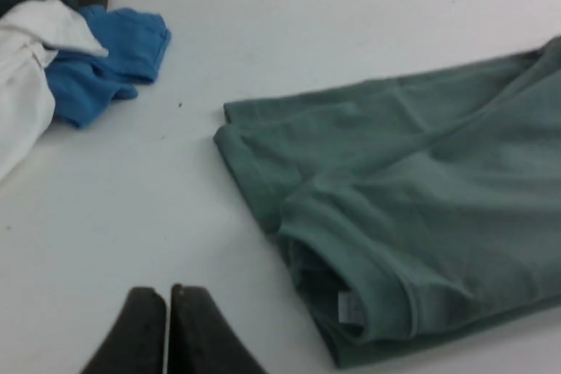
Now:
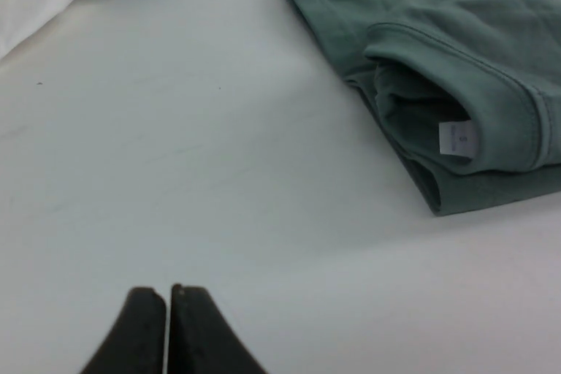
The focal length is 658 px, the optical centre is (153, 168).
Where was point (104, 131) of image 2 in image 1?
[67, 281]
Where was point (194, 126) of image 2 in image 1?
[145, 279]
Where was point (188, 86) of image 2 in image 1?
[139, 237]
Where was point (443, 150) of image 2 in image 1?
[341, 319]
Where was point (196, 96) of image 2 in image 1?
[145, 247]
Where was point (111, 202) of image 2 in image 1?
[77, 355]
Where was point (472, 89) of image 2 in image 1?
[360, 277]
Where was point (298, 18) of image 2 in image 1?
[229, 170]
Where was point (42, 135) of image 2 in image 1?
[13, 285]
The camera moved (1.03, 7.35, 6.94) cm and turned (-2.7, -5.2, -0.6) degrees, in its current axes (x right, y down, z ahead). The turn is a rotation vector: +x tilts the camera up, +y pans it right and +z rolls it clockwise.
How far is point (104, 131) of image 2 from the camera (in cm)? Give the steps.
Same point in image 1: (67, 281)
Lens distortion: small
With the camera's turn undone = (67, 281) rotated by (2.7, 5.2, 0.6) degrees = (127, 248)
Disparity in y = 248 - 131 = 117 px
Pixels from centre = 248 - 168 = 80 px
Depth = (focal length * move down - pixels from centre * move ahead) / disparity = (658 * 7.35 - 80 * 6.94) / 117 = (4836.3 - 555.2) / 117 = 4281.1 / 117 = 36.6 cm
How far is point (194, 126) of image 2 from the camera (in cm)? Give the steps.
Same point in image 1: (145, 279)
Lens distortion: small
With the camera's turn undone = (145, 279) rotated by (2.7, 5.2, 0.6) degrees = (204, 248)
Disparity in y = 248 - 126 = 122 px
Pixels from centre = 248 - 168 = 80 px
Depth = (focal length * move down - pixels from centre * move ahead) / disparity = (658 * 7.35 - 80 * 6.94) / 122 = (4836.3 - 555.2) / 122 = 4281.1 / 122 = 35.1 cm
